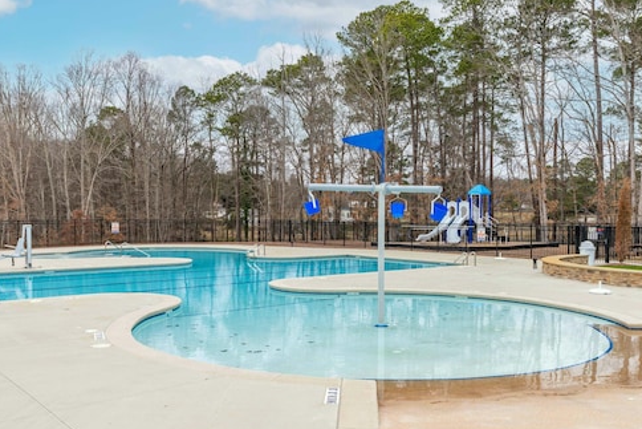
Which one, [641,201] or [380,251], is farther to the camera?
[641,201]

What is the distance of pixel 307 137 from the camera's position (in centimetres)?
3465

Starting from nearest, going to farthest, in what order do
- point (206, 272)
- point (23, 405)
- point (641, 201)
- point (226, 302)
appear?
point (23, 405), point (226, 302), point (206, 272), point (641, 201)

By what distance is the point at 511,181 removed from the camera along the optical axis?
38573 millimetres

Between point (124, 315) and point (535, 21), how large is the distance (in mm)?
25652

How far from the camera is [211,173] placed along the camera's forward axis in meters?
39.5

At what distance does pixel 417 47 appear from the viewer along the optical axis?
102ft

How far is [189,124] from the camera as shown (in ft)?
120

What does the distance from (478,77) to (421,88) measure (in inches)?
138

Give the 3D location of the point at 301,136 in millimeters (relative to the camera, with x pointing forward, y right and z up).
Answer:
(34882, -1199, 4911)

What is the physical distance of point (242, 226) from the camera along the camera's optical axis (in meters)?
39.3

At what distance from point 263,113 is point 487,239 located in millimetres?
16706

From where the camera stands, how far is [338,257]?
21655 mm

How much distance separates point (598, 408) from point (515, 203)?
37.5 m

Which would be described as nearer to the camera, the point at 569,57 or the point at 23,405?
the point at 23,405

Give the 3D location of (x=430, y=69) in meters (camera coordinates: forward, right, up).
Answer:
(33.29, 6.59, 8.68)

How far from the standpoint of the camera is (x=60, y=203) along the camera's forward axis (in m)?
34.0

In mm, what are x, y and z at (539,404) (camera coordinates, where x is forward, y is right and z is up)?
(4901, 1994, -1732)

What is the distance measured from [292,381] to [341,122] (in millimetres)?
29391

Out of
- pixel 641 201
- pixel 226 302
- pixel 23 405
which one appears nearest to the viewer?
pixel 23 405

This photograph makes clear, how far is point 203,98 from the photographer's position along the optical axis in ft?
120

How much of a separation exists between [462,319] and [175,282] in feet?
27.6
